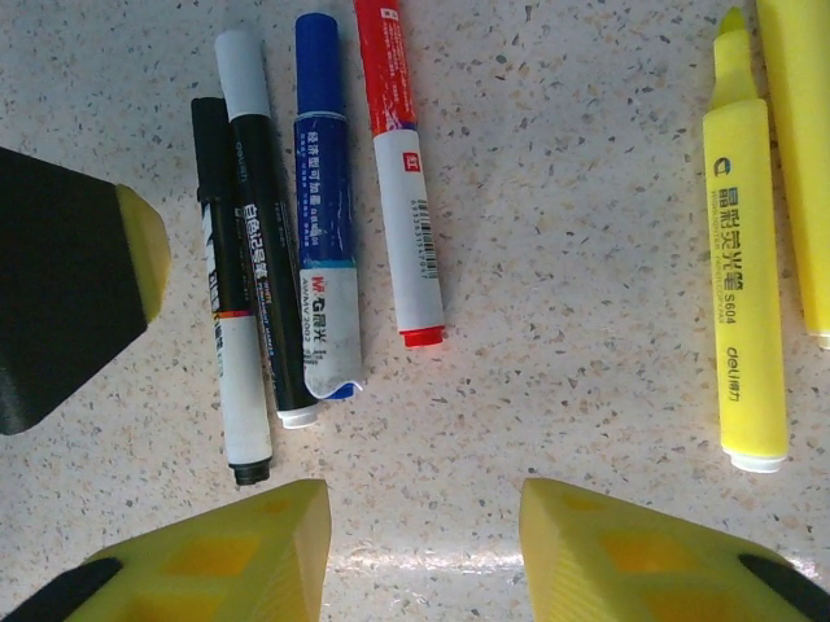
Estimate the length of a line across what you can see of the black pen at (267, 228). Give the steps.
Physical size ≈ 14.4 cm
Edge pixels: (236, 30), (299, 427)
Size in the image = √((299 − 236)² + (427 − 30)²) = 402 px
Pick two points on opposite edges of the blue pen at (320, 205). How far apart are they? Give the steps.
Physical size ≈ 1.7 cm
Edge pixels: (298, 207), (350, 204)
Size in the image = √((350 − 298)² + (207 − 204)²) = 52 px
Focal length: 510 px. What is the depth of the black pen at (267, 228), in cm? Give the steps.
Distance from the camera = focal length × physical size / size in the image = 510 × 14.4 / 402 = 18.3 cm
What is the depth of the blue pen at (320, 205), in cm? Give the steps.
Distance from the camera = focal length × physical size / size in the image = 510 × 1.7 / 52 = 16.7 cm
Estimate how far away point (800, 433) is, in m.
0.14
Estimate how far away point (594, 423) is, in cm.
16.0
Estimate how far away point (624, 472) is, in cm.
15.8
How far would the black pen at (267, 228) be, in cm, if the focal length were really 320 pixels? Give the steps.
Distance from the camera = focal length × physical size / size in the image = 320 × 14.4 / 402 = 11.5 cm
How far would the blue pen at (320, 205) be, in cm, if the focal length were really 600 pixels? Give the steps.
Distance from the camera = focal length × physical size / size in the image = 600 × 1.7 / 52 = 19.6 cm
